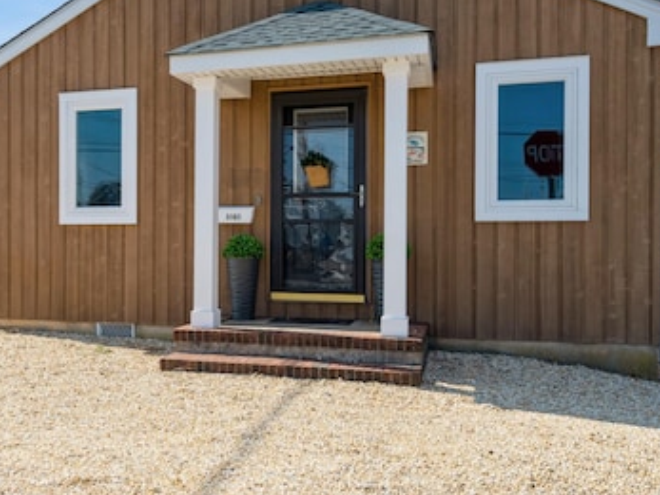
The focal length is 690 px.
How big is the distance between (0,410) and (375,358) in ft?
8.88

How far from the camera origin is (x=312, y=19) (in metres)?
6.04

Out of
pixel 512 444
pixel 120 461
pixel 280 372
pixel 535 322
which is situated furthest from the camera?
pixel 535 322

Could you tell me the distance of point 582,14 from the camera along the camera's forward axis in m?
6.18

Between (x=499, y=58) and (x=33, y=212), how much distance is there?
4.91 m

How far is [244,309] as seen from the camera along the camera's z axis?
6.50m

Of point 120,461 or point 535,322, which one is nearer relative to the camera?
point 120,461

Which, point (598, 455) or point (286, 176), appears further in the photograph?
point (286, 176)

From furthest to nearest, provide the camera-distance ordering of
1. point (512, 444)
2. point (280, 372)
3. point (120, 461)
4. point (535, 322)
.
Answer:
point (535, 322), point (280, 372), point (512, 444), point (120, 461)

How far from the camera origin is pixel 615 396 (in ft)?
17.2

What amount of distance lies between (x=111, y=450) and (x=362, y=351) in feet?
7.95

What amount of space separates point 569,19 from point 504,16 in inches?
20.5

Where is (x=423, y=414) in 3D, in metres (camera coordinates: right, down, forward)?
(0.56, 1.02, 4.38)

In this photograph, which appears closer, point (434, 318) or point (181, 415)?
point (181, 415)

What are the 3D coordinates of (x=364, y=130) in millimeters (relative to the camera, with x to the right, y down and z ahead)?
(303, -1101, 6565)

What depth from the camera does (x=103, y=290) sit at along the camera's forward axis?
6.94 m

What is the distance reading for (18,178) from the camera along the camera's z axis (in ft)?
23.4

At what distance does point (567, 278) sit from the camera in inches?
246

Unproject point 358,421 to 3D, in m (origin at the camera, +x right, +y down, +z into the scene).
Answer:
(0.15, 1.02, 4.11)

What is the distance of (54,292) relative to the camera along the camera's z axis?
7.05 meters

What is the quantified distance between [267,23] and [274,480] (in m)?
4.36

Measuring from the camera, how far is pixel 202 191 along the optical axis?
5922mm

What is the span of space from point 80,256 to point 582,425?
4.95 meters
